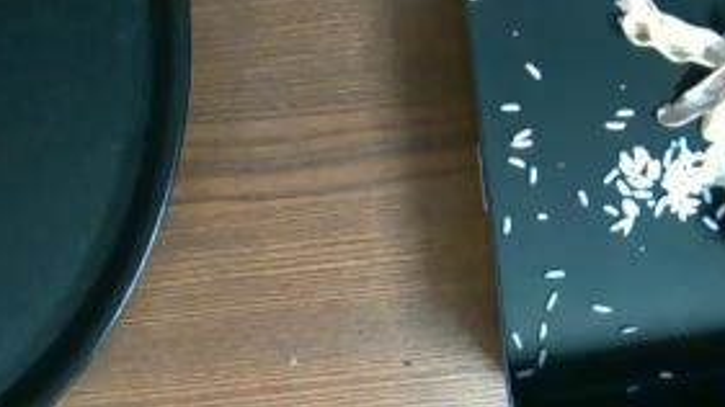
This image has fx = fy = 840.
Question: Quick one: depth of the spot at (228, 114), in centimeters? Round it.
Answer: It's roughly 30 cm from the lens.

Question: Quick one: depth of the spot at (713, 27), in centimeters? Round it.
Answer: It's roughly 31 cm from the lens.

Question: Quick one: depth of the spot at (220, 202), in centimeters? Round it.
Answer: It's roughly 30 cm from the lens.

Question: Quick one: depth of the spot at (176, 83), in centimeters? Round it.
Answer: It's roughly 29 cm from the lens.

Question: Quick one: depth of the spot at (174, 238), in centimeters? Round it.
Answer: It's roughly 30 cm from the lens.

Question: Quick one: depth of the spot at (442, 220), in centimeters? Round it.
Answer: It's roughly 31 cm from the lens.

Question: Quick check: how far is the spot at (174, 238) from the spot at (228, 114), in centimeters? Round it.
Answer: Estimated: 5 cm.

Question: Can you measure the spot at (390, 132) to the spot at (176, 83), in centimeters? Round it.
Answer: About 8 cm, straight-line.

